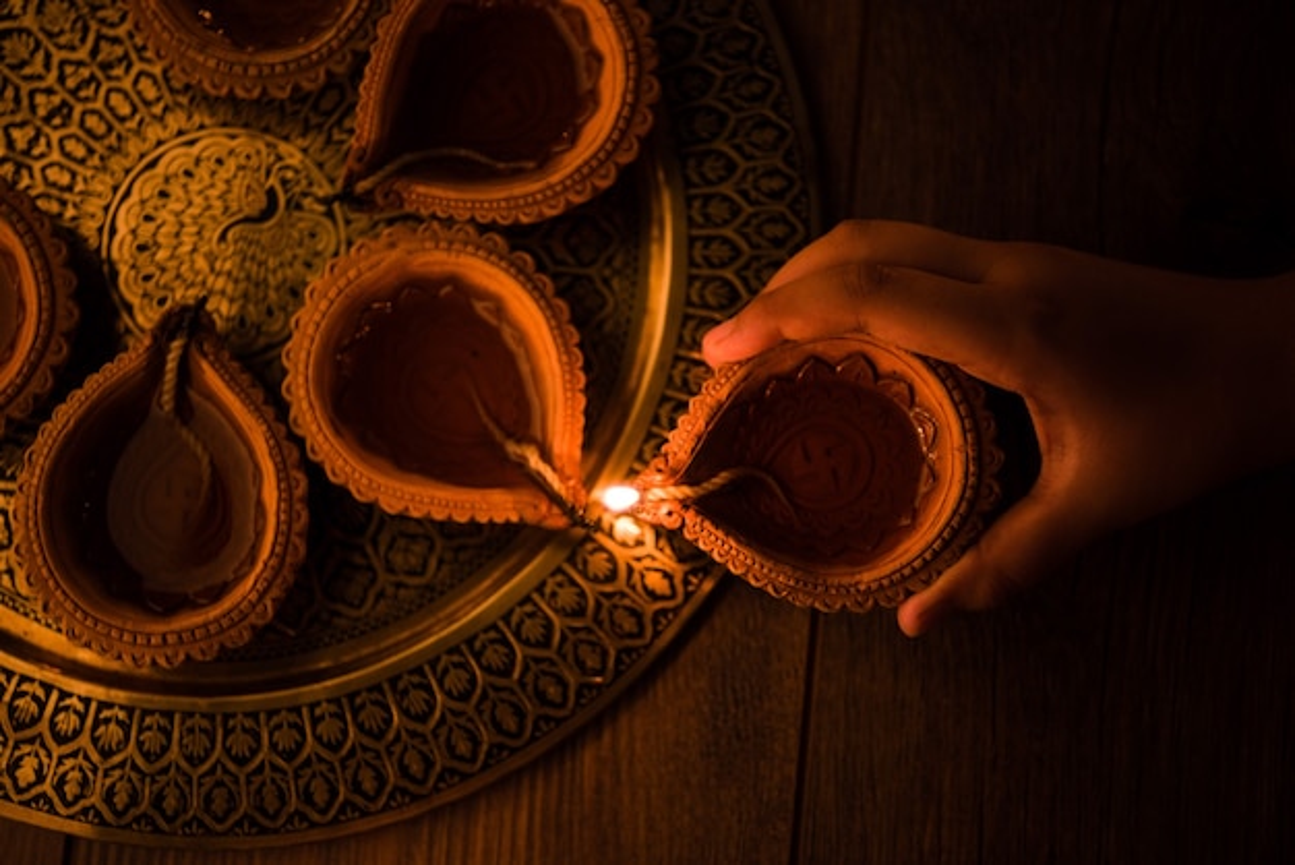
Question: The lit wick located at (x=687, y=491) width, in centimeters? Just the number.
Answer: 0.3

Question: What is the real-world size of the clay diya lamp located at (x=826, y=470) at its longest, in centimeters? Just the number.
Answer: 8.6

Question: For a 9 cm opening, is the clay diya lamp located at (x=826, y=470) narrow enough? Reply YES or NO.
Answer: YES

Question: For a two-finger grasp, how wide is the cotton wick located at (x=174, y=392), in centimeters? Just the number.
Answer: 0.5

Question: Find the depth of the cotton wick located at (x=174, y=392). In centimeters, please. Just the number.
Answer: 38.5

